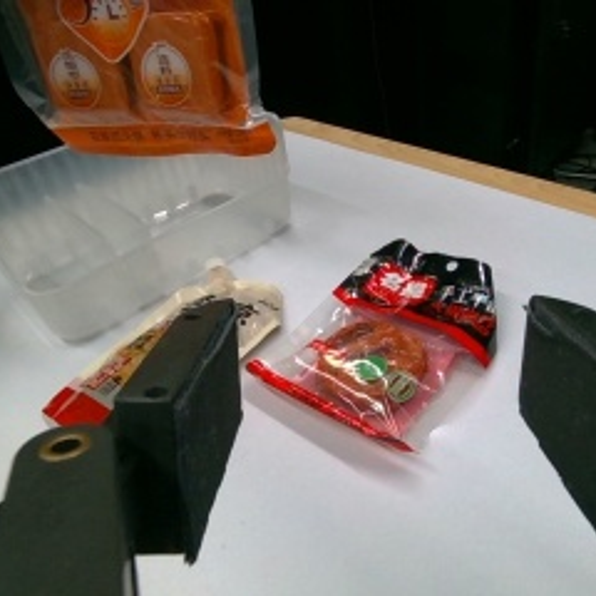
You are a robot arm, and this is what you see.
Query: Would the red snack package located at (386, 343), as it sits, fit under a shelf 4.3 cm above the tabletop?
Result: Yes.
